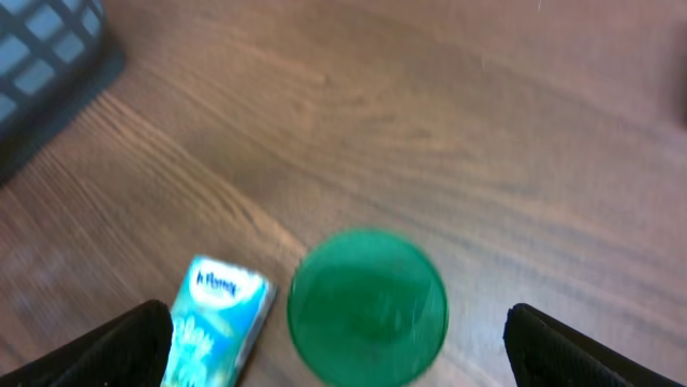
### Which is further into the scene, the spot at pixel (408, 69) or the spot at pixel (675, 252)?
The spot at pixel (408, 69)

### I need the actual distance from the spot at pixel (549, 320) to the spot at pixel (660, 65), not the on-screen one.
Approximately 30.5cm

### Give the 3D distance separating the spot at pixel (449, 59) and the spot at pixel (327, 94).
Approximately 10.6cm

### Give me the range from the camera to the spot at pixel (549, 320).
Approximately 7.8cm

